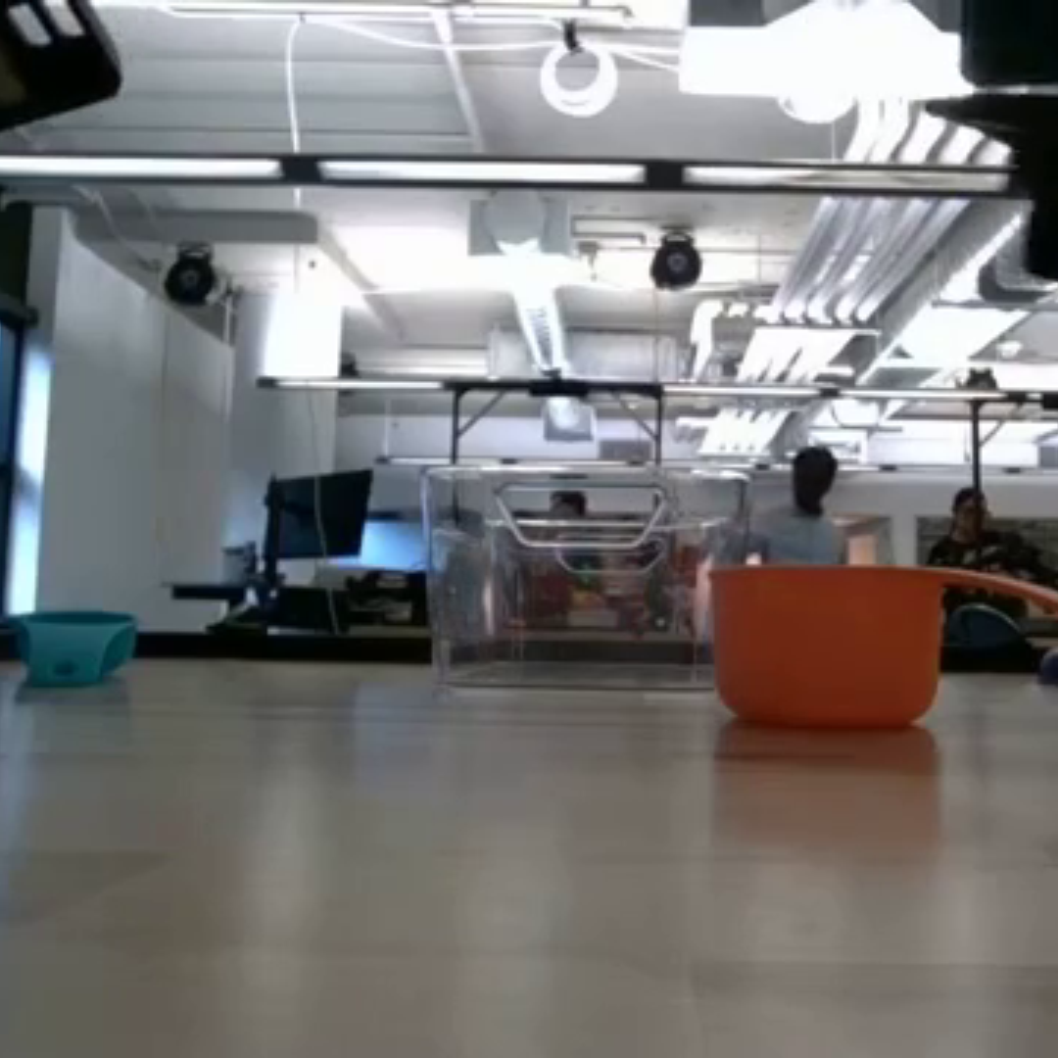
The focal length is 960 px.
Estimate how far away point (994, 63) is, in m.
0.37
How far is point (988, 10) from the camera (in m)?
0.37
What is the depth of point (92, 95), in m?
0.25
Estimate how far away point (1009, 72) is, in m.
0.37
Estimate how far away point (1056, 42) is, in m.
0.36
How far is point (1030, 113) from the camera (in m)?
0.29
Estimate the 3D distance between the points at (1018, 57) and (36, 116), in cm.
33.5
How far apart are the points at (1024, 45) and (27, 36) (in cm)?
33.3
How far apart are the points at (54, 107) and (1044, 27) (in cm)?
33.3
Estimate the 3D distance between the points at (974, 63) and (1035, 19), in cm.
2.7
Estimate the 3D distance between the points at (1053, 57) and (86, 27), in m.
0.32
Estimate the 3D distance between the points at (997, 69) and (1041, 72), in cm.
1.6
